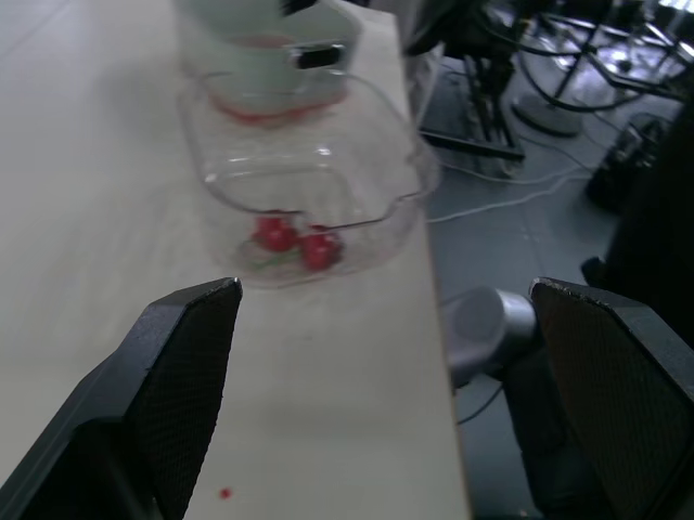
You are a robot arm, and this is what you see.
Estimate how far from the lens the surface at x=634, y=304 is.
~76mm
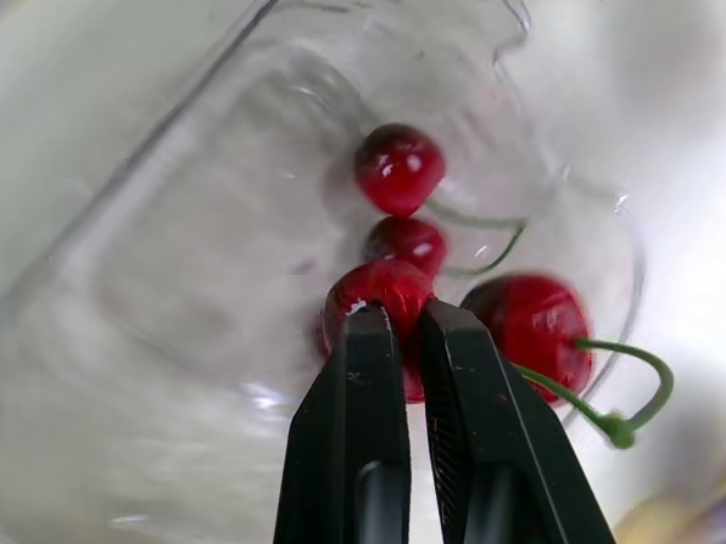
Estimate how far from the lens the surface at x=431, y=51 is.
~177mm
